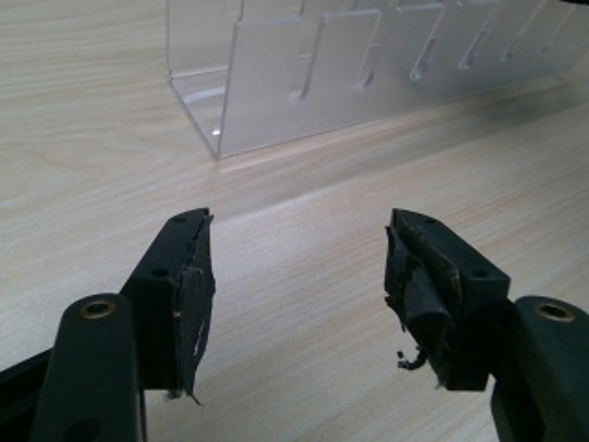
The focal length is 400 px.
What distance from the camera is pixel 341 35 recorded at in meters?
0.162

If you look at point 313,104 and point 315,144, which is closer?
point 313,104

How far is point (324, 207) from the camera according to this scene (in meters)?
0.190

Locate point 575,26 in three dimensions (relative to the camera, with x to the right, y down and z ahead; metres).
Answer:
(0.177, -0.123, 0.265)

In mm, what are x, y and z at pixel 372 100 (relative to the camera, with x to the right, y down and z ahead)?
(41, -64, 214)

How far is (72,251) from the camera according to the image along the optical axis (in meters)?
0.147

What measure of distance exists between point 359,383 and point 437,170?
12.9 centimetres

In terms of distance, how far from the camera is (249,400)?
0.133 metres

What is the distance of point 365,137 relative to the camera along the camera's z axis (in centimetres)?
22.7

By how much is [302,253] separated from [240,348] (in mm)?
50

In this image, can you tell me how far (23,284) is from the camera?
0.135 meters

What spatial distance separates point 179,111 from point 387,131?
11.7 centimetres

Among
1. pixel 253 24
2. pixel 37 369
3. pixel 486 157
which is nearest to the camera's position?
pixel 37 369

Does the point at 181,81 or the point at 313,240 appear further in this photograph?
the point at 181,81

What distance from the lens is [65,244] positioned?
0.484 ft

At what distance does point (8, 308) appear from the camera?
12.9 cm

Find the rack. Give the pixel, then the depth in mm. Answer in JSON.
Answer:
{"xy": [392, 63], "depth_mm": 195}

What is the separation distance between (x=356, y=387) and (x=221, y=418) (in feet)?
0.159
